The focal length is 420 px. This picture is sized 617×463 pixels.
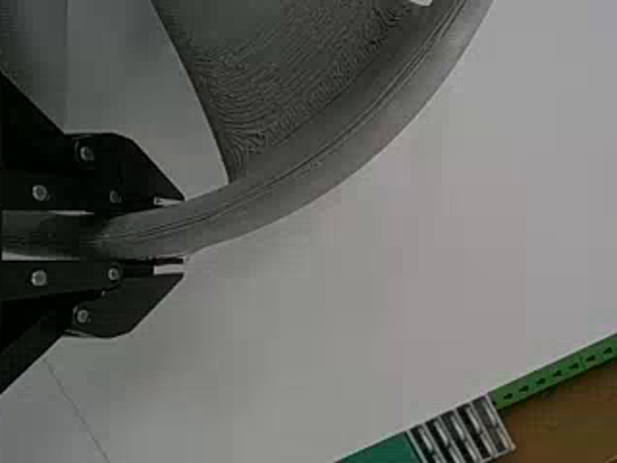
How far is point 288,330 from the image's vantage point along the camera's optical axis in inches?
9.61

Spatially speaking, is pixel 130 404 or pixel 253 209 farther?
pixel 130 404

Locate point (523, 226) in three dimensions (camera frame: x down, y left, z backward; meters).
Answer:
(-0.003, -0.118, -0.217)

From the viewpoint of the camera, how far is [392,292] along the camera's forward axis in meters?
0.23

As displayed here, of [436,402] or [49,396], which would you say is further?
[49,396]

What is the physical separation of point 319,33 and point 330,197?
114mm

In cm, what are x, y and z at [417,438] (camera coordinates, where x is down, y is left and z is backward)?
(50.5, -26.5, -98.2)

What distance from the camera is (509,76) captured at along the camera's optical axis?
0.21 m

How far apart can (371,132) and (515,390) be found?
1222 mm

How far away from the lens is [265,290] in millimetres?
243

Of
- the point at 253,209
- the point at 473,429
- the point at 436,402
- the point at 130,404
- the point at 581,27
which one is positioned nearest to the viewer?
the point at 253,209

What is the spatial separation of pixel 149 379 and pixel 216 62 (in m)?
0.20

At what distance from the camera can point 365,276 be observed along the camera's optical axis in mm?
233

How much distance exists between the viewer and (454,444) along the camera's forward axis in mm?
967

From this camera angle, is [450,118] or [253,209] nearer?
[253,209]

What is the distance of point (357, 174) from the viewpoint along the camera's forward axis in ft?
0.75

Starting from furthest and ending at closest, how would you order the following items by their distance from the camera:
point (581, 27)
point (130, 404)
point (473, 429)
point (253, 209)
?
1. point (473, 429)
2. point (130, 404)
3. point (581, 27)
4. point (253, 209)

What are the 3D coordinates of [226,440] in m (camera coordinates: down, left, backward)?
(0.128, 0.049, -0.258)

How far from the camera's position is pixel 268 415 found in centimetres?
25.2

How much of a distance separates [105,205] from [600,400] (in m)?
1.22

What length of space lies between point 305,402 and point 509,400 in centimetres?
108.1

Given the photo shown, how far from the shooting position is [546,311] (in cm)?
22.0

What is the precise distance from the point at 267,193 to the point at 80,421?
0.24 meters
